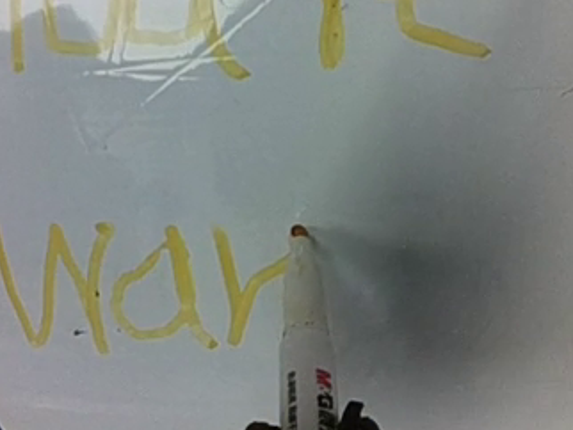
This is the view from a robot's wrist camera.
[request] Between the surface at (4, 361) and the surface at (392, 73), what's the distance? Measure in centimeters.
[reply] Close to 13 centimeters.
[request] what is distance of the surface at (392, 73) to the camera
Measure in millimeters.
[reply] Somewhere near 125 millimeters.
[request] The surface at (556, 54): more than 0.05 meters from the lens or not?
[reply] Yes
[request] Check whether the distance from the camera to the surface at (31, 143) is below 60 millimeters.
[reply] No
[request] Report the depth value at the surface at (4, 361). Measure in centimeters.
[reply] Close to 16 centimeters.
